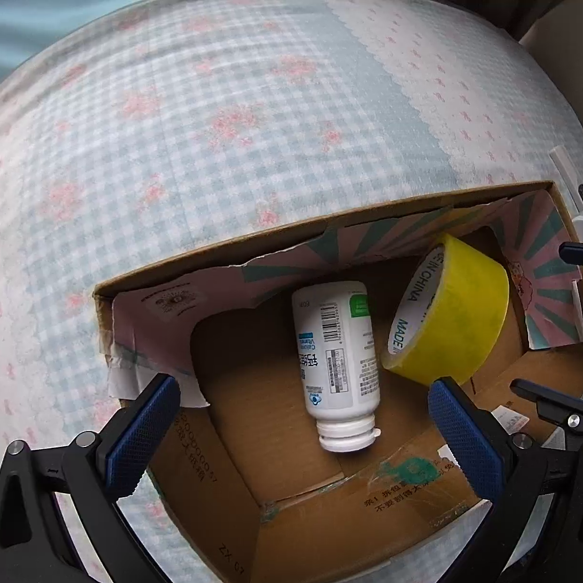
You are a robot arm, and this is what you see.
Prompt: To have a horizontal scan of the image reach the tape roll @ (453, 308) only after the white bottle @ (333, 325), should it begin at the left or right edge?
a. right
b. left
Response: b. left

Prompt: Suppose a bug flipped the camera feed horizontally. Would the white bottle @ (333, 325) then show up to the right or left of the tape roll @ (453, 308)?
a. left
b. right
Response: b. right

